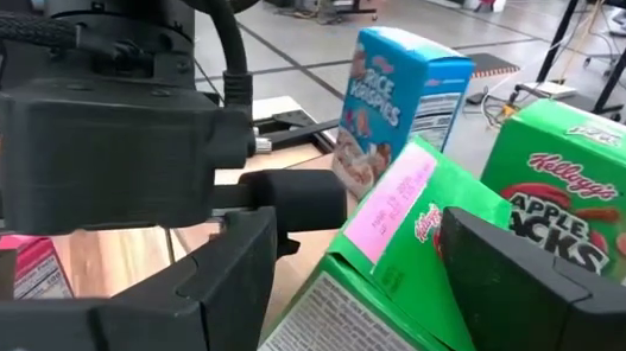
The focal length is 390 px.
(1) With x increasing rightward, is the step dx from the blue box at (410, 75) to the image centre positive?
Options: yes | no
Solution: no
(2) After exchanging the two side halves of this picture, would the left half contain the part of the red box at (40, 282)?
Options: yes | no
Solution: no
